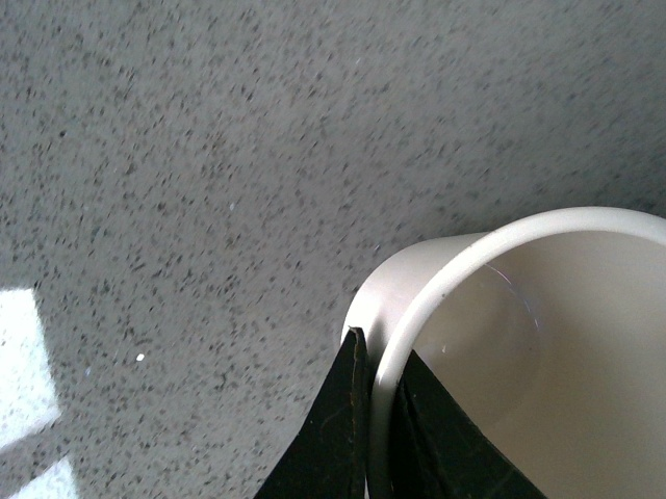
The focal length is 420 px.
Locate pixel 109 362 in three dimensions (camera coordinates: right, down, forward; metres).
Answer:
(-0.092, 0.044, 0.171)

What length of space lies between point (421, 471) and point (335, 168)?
0.140m

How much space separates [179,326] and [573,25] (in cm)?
22.7

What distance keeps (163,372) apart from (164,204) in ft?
0.233

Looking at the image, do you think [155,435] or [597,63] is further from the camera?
[597,63]

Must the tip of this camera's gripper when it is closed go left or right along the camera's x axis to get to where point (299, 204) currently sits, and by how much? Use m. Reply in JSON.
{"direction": "left", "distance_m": 0.023}

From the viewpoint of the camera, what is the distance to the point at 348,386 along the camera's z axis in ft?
0.250

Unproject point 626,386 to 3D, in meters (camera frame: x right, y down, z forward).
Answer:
(0.090, 0.040, 0.125)

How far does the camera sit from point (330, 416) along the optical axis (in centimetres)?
7.0

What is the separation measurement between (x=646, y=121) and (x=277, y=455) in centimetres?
22.8

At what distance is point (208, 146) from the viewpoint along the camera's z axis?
0.587ft

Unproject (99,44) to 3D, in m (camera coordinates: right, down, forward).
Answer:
(-0.102, -0.093, 0.180)

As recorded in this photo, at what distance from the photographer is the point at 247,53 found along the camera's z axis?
0.183 m

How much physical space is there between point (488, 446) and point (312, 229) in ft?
0.412

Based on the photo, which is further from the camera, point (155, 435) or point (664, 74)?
point (664, 74)

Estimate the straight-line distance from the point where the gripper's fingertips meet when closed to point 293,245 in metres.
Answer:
0.085

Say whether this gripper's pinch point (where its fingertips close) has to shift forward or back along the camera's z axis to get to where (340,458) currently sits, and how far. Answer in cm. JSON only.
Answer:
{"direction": "back", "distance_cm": 4.0}

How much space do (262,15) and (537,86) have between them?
0.130 metres

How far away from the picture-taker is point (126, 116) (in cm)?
17.8

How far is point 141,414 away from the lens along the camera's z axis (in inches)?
6.75

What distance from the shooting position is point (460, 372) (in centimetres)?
16.9

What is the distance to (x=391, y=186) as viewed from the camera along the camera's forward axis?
183 millimetres

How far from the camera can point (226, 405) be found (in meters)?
0.174

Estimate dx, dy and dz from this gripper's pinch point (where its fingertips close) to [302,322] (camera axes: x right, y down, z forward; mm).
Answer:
(-21, 7, 76)
